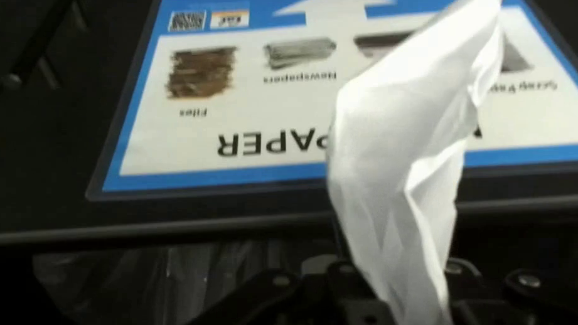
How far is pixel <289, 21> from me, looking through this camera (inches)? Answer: 13.9 inches
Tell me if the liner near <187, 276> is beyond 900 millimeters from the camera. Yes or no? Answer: no
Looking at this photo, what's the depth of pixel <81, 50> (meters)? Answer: 0.343 meters
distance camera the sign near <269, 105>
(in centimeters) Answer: 28.5 centimeters
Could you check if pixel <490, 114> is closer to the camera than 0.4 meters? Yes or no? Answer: yes
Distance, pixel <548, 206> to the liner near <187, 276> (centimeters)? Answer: 39.5 centimeters
